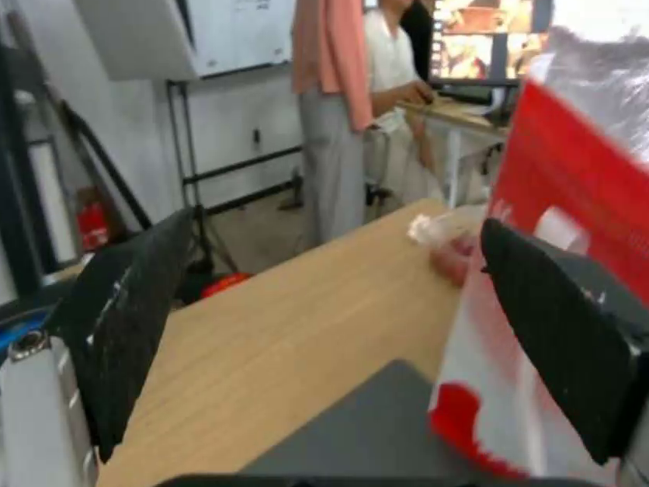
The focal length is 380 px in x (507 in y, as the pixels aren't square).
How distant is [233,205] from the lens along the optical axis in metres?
2.963

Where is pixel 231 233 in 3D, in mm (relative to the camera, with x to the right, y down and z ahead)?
(-661, -56, 2648)

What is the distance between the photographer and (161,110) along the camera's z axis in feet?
8.299

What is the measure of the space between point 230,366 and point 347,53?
3.813 ft

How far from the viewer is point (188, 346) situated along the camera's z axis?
0.555 m

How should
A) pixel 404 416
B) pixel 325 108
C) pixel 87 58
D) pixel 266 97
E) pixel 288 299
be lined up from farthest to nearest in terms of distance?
1. pixel 266 97
2. pixel 87 58
3. pixel 325 108
4. pixel 288 299
5. pixel 404 416

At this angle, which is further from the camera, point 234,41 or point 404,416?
point 234,41

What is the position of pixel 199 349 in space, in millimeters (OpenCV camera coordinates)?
(-186, 118, 551)

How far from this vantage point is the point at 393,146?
1.791 metres

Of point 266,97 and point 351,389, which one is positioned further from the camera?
point 266,97

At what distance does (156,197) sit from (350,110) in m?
1.754

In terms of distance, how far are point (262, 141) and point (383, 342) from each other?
2681 millimetres

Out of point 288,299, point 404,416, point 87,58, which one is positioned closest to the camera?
point 404,416

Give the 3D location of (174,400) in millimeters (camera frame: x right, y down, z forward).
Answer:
(-195, 152, 479)

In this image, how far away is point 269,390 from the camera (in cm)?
49.7

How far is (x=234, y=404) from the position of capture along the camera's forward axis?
47.8 cm

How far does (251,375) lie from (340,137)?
1158 millimetres

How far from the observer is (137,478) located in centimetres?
40.0

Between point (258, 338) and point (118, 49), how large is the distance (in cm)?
128.4

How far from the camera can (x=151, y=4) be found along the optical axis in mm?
1248

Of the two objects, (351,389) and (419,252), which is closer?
(351,389)

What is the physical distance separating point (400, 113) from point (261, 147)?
154.9cm

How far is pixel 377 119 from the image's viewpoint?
1.851 metres
